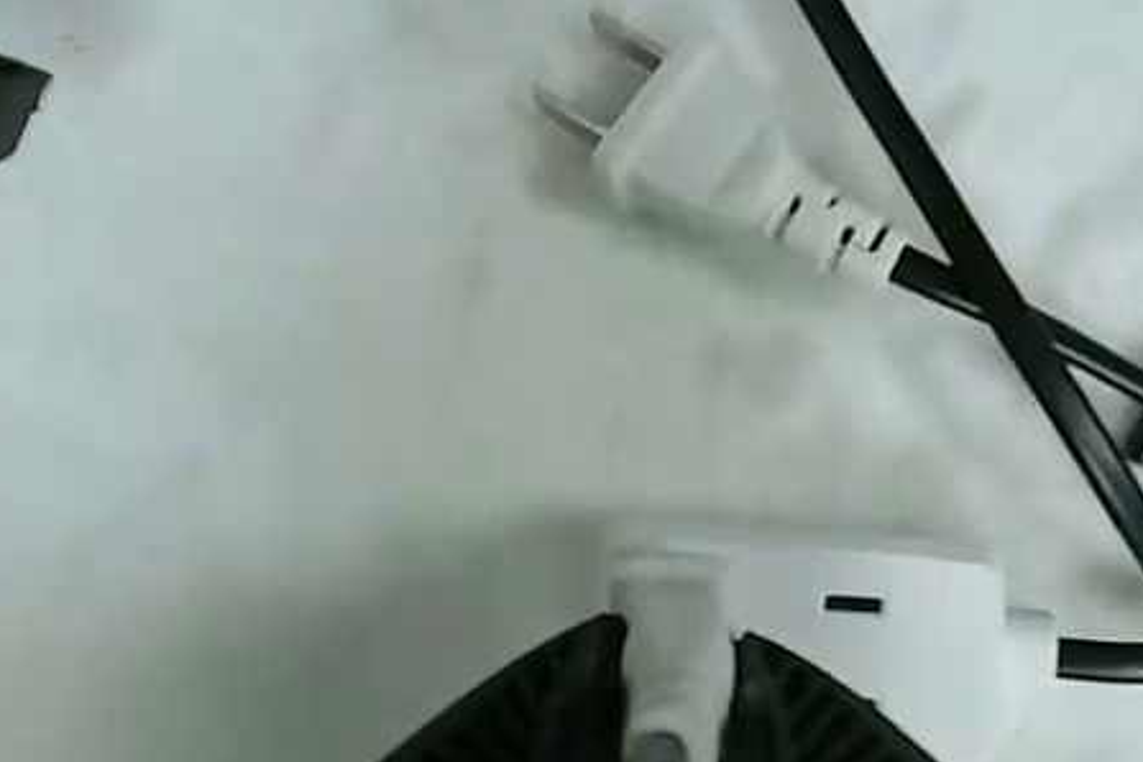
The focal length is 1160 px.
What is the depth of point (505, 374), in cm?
15.7
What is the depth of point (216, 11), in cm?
15.9
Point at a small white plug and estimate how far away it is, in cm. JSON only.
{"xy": [694, 154], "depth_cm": 15.4}
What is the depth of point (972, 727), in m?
0.145
